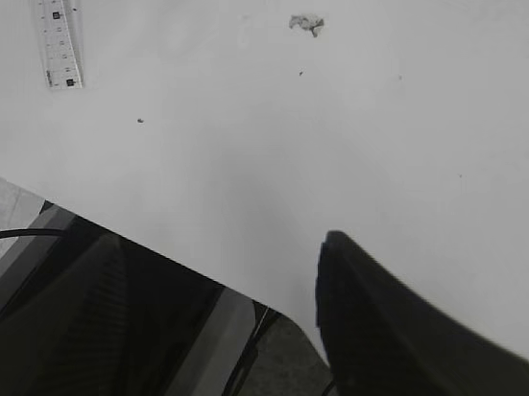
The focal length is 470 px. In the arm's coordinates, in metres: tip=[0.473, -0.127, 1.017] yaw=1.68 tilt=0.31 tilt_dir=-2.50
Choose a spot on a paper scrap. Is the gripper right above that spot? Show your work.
Paper scrap: at (306, 23)
Going straight down, the gripper lands at: (262, 132)
Error right in the picture ≈ 0.031 m
Error up in the picture ≈ 0.077 m
Picture right, in the arm's axes = (cos(yaw), sin(yaw)) = (cos(1.68), sin(1.68)) = (-0.109, 0.994)
Picture up, in the arm's axes = (-sin(yaw), cos(yaw)) = (-0.994, -0.109)
Move = error right × picture right + error up × picture up = 0.031 × (-0.109, 0.994) + 0.077 × (-0.994, -0.109) = (-0.080, 0.022) m
New position = tip + move = (0.473, -0.127) + (-0.080, 0.022) = (0.393, -0.105) m
Distance to move = √((-0.080)² + 0.022²) = 0.083 m
Lined up (within 0.02 m)? 0.083 ≥ 0.02, so no
